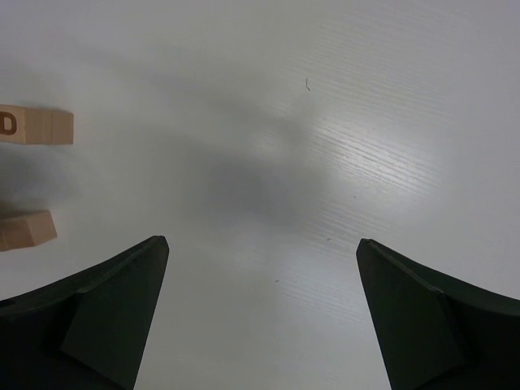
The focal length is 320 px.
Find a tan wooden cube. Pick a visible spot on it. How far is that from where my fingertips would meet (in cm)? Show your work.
Where the fingertips would meet: pixel (259, 245), depth ≈ 14.9 cm
Tan wooden cube: pixel (24, 125), depth ≈ 25.4 cm
Forward = object depth − fingertip depth = 25.4 − 14.9 = 10.5 cm
Right of the fingertips ≈ -19.1 cm
Down from the fingertips ≈ -8.1 cm
Distance = √(forward² + right² + down²) = √(10.5² + (-19.1)² + (-8.1)²) = 23.3 cm
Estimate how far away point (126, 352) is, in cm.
10.5
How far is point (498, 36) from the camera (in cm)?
26.3
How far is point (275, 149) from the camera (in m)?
0.30
